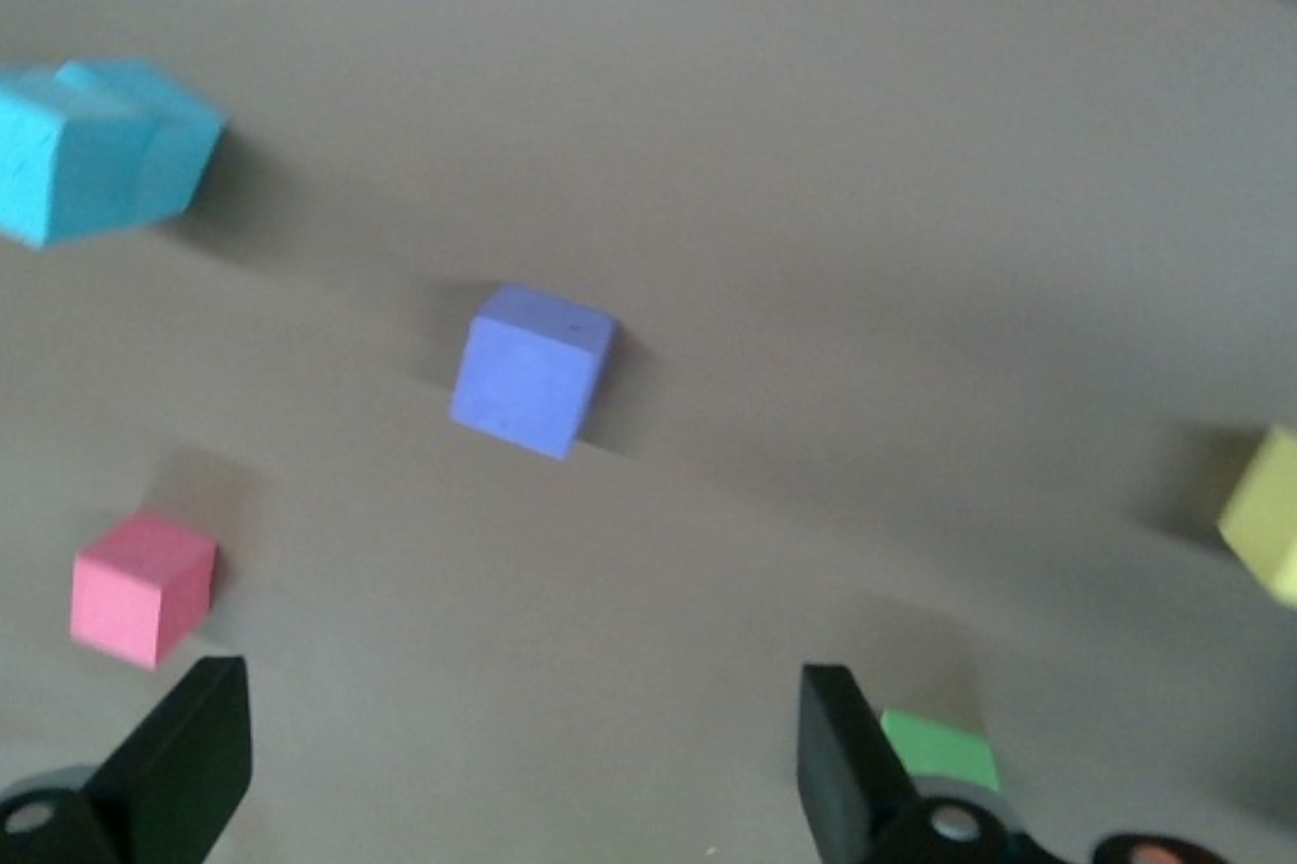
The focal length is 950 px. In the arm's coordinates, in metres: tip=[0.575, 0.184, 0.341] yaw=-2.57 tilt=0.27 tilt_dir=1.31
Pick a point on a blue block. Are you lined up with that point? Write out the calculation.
Blue block: pixel (88, 149)
Going straight down, the gripper lands at: (700, 265)
Offset right in the image ≈ -0.273 m
Offset up in the image ≈ 0.066 m
Image right, in the arm's axes = (cos(yaw), sin(yaw)) = (cos(-2.57), sin(-2.57)) = (-0.841, -0.541)
Image up, in the arm's axes = (-sin(yaw), cos(yaw)) = (0.541, -0.841)
Move = offset right · image right + offset up · image up = -0.273 · (-0.841, -0.541) + 0.066 · (0.541, -0.841) = (0.265, 0.092) m
New position = tip + move = (0.575, 0.184) + (0.265, 0.092) = (0.840, 0.276) m
Length of the move = √(0.265² + 0.092²) = 0.281 m
Lined up (within 0.02 m)? 0.281 ≥ 0.02, so no
